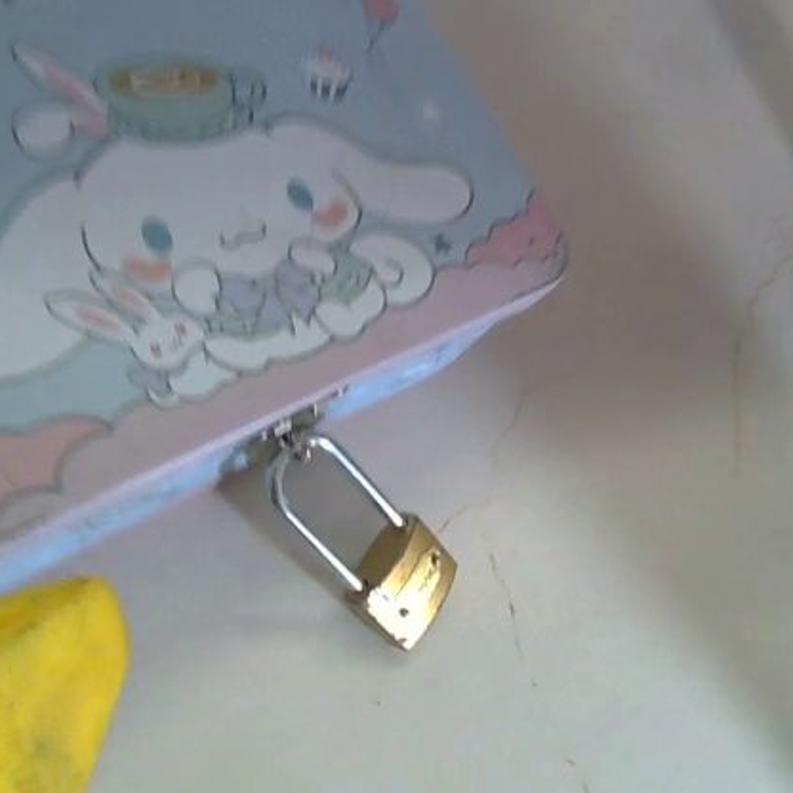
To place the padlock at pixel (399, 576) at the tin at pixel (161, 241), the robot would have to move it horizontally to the left in the image.
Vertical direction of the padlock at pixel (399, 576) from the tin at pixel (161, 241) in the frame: down
